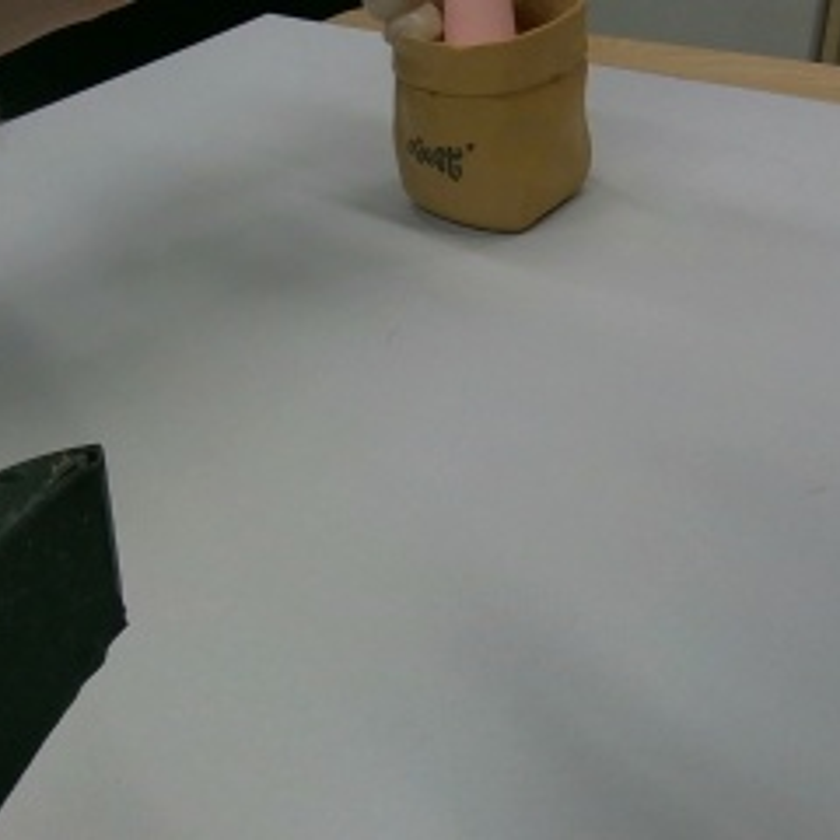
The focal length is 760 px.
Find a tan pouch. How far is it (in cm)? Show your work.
Position in the image: (488, 99)
Endpoints: (396, 119), (582, 113)
Size in the image = √((582 - 396)² + (119 - 113)²) = 186 px
True size ≈ 7.4 cm
Depth = focal length · true size / size in the image = 760 · 7.4 / 186 = 30.2 cm
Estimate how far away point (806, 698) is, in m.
0.156
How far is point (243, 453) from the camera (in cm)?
24.4
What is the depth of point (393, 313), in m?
0.288
